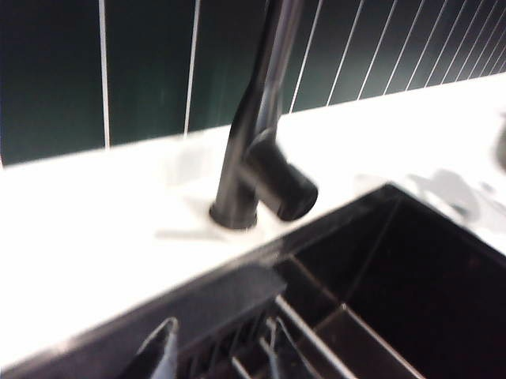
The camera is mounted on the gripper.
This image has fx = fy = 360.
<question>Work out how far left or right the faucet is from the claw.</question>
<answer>Right 0.2 inches.</answer>
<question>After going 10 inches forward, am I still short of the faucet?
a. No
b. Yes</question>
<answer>a</answer>
